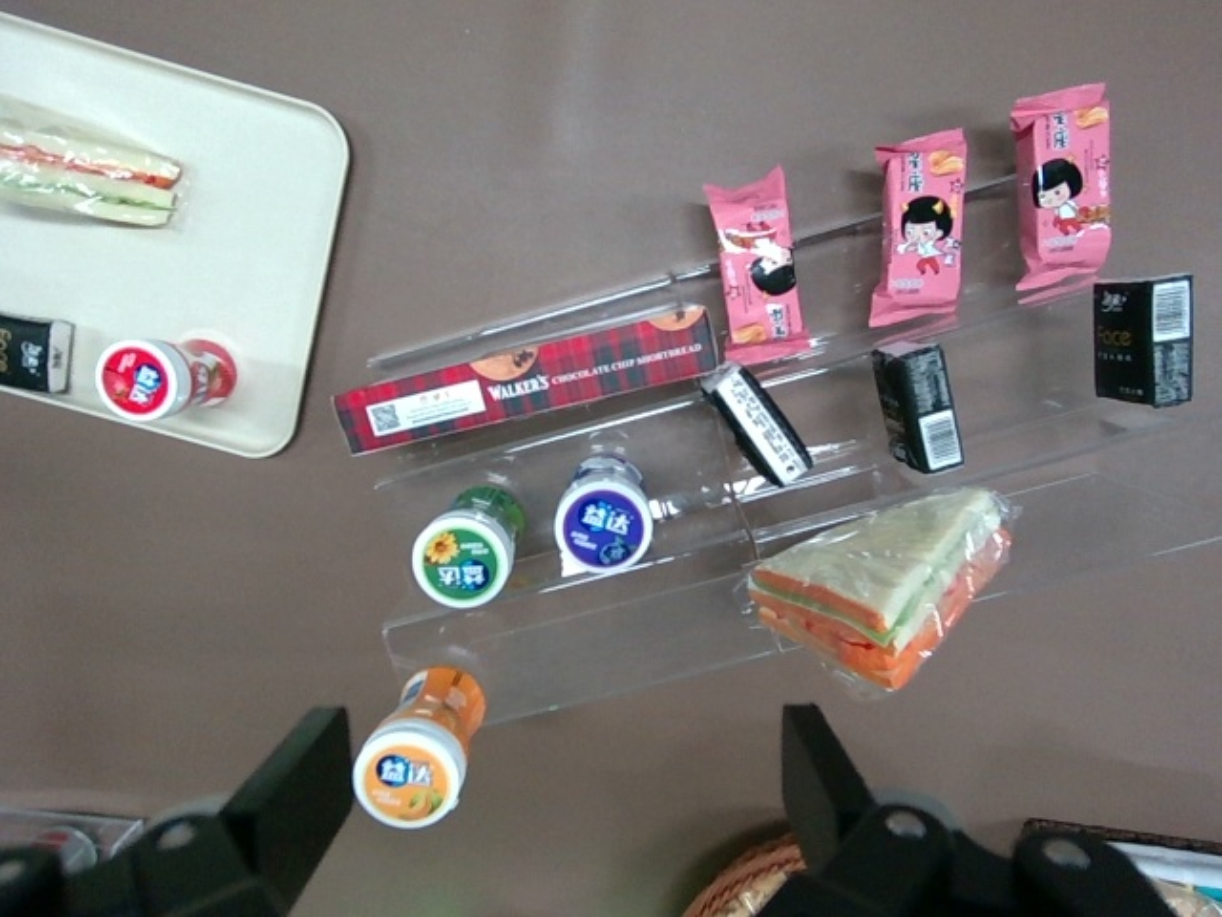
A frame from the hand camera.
I'd like to know the width of the red-lidded cup at 149,381.
[A] 4.8 centimeters [B] 8.9 centimeters
A
Distance of the red-lidded cup at 149,381 from the lens?
[A] 26.8 centimeters [B] 48.1 centimeters
B
